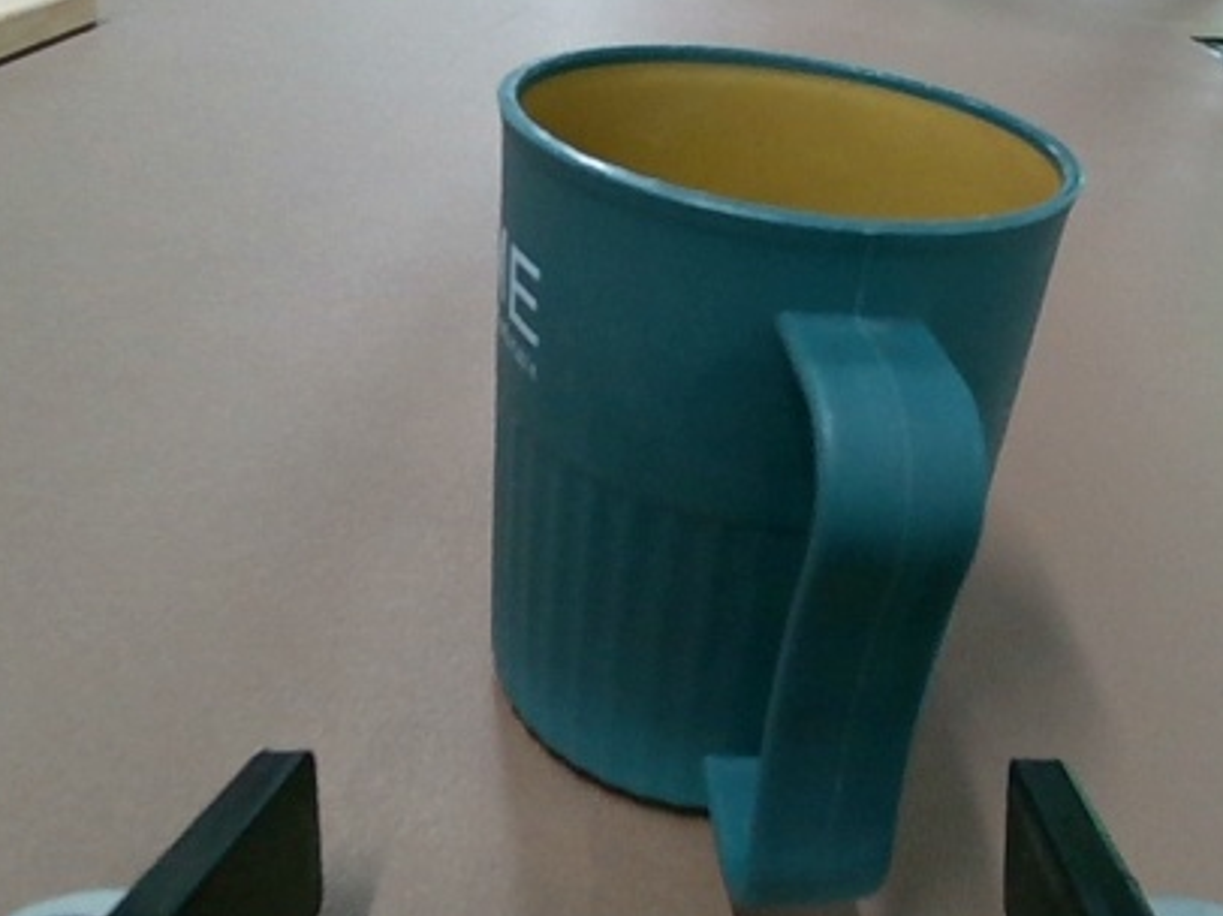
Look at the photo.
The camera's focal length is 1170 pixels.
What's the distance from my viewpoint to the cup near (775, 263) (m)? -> Roughly 0.128 m from the viewpoint.
